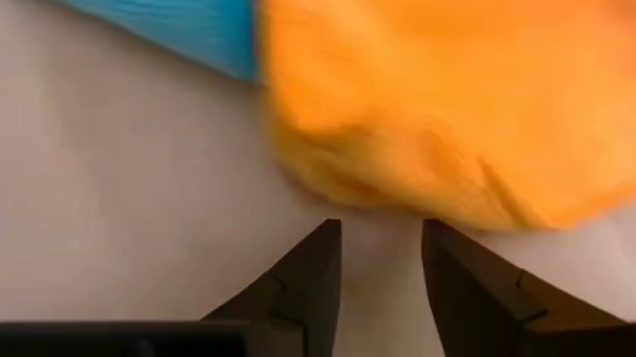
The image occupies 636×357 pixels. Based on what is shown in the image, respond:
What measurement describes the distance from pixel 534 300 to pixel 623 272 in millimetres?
88

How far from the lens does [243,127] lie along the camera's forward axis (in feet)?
0.372

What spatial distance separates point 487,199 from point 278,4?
2.93 inches

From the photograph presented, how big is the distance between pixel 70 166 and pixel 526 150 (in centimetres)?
12.4

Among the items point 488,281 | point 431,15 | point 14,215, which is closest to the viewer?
point 488,281

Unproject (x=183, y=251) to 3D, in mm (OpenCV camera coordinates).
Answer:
(-33, 18, 104)

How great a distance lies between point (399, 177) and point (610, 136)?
0.077m

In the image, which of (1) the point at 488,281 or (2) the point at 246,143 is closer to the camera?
(1) the point at 488,281

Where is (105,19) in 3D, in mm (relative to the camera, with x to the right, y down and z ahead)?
(-57, -43, 114)

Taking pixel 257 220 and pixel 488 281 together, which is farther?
pixel 257 220

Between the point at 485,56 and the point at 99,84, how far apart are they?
0.364ft

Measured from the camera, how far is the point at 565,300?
2.46 inches

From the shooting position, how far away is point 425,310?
0.110 m

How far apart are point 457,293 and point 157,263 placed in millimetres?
70

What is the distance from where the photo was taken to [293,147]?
0.106 m

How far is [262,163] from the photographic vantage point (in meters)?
0.112

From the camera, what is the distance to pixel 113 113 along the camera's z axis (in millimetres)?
109

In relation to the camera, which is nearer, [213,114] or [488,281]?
[488,281]

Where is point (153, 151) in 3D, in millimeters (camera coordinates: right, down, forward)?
(-42, -7, 108)

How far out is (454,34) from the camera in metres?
0.123

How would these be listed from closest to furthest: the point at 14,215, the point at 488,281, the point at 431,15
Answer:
1. the point at 488,281
2. the point at 14,215
3. the point at 431,15

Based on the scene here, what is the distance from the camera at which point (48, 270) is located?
0.099 m

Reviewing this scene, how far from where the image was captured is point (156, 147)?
10.9cm
